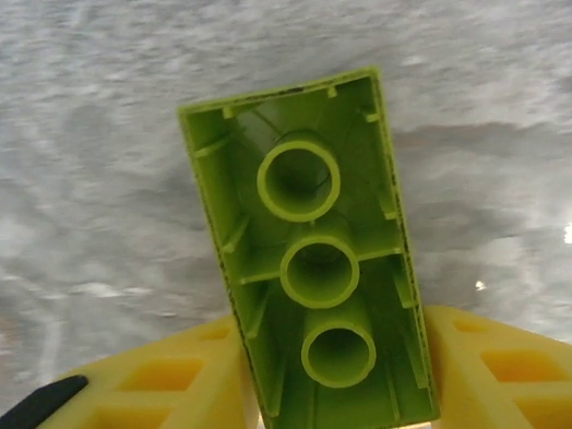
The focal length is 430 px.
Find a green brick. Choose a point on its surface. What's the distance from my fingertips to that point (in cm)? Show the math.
Where the fingertips would meet: pixel (342, 328), depth ~ 9.3 cm
Green brick: pixel (294, 164), depth ~ 8.6 cm
Forward = object depth - fingertip depth = 8.6 - 9.3 = -0.7 cm
Right of the fingertips ~ -1.0 cm
Down from the fingertips ~ -3.6 cm
Distance = sqrt(forward**2 + right**2 + down**2) = sqrt((-0.7)**2 + (-1.0)**2 + (-3.6)**2) = 3.8 cm
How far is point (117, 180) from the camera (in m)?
0.090
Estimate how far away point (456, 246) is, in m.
0.095
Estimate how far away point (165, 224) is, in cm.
9.2
